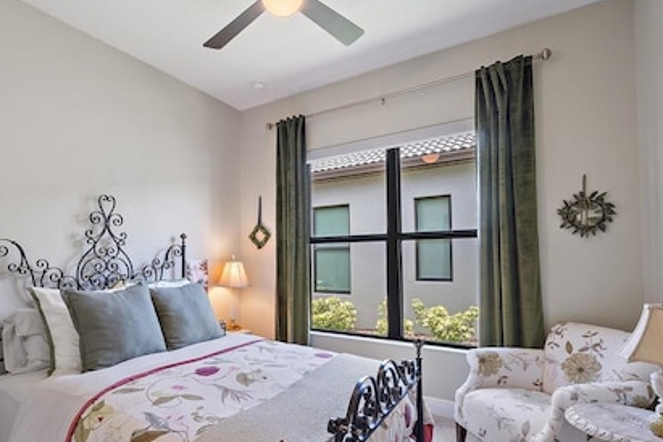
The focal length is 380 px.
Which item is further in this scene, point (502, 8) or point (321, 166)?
point (321, 166)

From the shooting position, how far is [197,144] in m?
3.76

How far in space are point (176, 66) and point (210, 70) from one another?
300mm

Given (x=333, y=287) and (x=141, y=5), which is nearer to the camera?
(x=141, y=5)

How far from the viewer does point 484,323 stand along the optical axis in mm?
3017

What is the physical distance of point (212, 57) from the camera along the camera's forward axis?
10.6ft

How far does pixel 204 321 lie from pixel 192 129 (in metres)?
2.03

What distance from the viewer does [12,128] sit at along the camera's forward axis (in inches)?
88.3

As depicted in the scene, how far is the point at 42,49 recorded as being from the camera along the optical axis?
2.47 m

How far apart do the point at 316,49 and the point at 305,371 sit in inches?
101

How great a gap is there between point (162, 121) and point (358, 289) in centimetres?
251

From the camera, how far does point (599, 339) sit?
2542mm

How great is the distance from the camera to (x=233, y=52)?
10.5 feet

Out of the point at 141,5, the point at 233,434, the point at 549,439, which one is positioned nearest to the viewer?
the point at 233,434

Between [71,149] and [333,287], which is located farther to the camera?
[333,287]

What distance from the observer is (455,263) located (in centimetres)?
355

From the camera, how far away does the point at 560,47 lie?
3092mm

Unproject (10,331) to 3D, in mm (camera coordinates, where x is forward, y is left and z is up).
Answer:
(1976, 1942, -664)

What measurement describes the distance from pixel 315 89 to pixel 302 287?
79.8 inches

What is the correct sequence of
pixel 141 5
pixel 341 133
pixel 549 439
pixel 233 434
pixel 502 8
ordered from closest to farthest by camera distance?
pixel 233 434
pixel 549 439
pixel 141 5
pixel 502 8
pixel 341 133

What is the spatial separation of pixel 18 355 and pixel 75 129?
1618mm

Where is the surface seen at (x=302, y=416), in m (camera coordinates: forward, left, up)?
(1.48, 0.13, -0.80)

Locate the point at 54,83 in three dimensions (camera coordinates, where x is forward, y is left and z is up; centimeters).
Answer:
(251, 200, 98)
